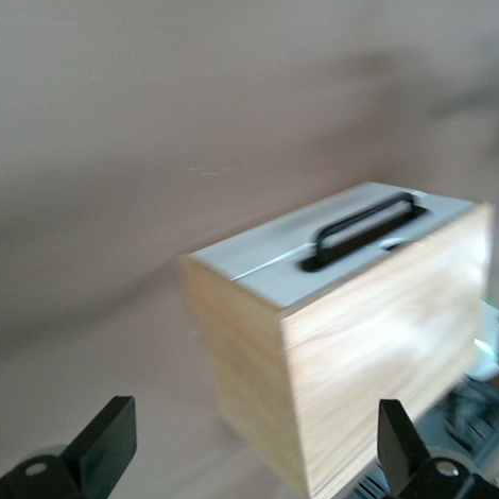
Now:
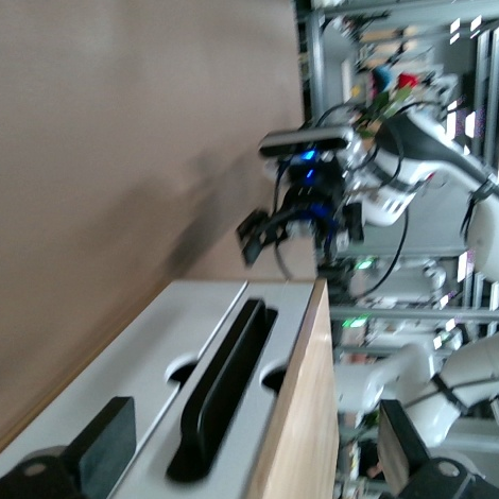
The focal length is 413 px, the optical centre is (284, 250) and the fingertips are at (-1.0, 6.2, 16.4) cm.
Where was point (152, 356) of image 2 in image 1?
[322, 218]
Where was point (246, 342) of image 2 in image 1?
[389, 223]
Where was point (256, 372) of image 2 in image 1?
[380, 238]
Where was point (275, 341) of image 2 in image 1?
[409, 227]
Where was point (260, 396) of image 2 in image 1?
[375, 250]
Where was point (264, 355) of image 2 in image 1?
[394, 232]
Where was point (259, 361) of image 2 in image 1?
[387, 234]
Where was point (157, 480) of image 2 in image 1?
[293, 265]
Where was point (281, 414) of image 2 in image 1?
[380, 261]
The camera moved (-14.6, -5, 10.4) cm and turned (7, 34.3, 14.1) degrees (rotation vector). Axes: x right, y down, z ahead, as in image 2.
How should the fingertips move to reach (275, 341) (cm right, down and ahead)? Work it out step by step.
In image 1: (409, 227)
Lens distortion: small
Corrected for the turn = (409, 227) rotated by (-7, -34.3, -14.1) degrees = (153, 280)
Disparity in x = 153 - 275 = -122 px
Pixels from centre = 153 - 284 = -131 px
Depth = (focal length × move right - pixels from centre × move ahead) / disparity = (413 × (-14.6) - (-131) × 10.4) / (-122) = (-6029.8 - (-1362.4)) / (-122) = -4667.4 / (-122) = 38.3 cm
Right of the camera = (x - centre x) × depth / focal length = (275 - 284) × 38.3 / 413 = -0.8 cm
Down from the camera = (y - centre y) × depth / focal length = (341 - 250) × 38.3 / 413 = 8.4 cm
From the fingertips = (right, down, depth) - fingertips = (-0.8, 8.4, 38.3) - (-1.0, 6.2, 16.4) = (0.2, 2.2, 21.9) cm
Between the fingers? no
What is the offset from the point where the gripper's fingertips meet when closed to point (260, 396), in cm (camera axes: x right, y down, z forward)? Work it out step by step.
In image 1: (375, 250)
Lens distortion: small
Corrected for the turn = (375, 250) rotated by (-7, -34.3, -14.1) degrees = (124, 312)
Disparity in x = 124 - 260 = -136 px
Pixels from centre = 124 - 284 = -160 px
Depth = (focal length × move right - pixels from centre × move ahead) / disparity = (413 × (-14.6) - (-160) × 10.4) / (-136) = (-6029.8 - (-1664)) / (-136) = -4365.8 / (-136) = 32.1 cm
Right of the camera = (x - centre x) × depth / focal length = (260 - 284) × 32.1 / 413 = -1.9 cm
Down from the camera = (y - centre y) × depth / focal length = (396 - 250) × 32.1 / 413 = 11.3 cm
From the fingertips = (right, down, depth) - fingertips = (-1.9, 11.3, 32.1) - (-1.0, 6.2, 16.4) = (-0.9, 5.1, 15.7) cm
Between the fingers? no
